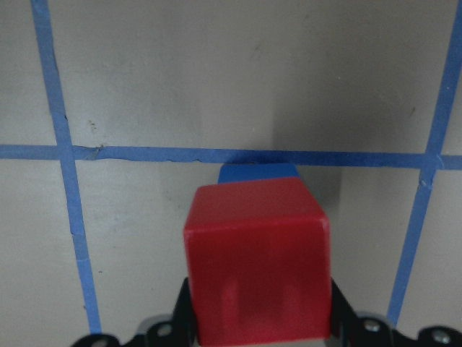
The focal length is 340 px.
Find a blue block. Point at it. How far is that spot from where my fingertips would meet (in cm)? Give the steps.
Where the fingertips would meet: at (257, 295), depth ≈ 16.0 cm
Blue block: at (258, 172), depth ≈ 20.4 cm
Forward = object depth - fingertip depth = 20.4 - 16.0 = 4.4 cm
Right of the fingertips ≈ 0.4 cm
Down from the fingertips ≈ -5.9 cm
Straight-line distance = √(forward² + right² + down²) = √(4.4² + 0.4² + (-5.9)²) = 7.4 cm
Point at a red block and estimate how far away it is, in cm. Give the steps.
Position in the image: (256, 260)
Edges: (185, 257), (330, 252)
Span in the image = √((330 - 185)² + (257 - 252)²) = 145 px
Actual span ≈ 5.1 cm
Distance from the camera = focal length × actual span / span in the image = 340 × 5.1 / 145 = 12.0 cm
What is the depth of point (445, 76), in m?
0.196
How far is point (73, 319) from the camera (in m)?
0.275
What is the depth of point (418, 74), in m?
0.196
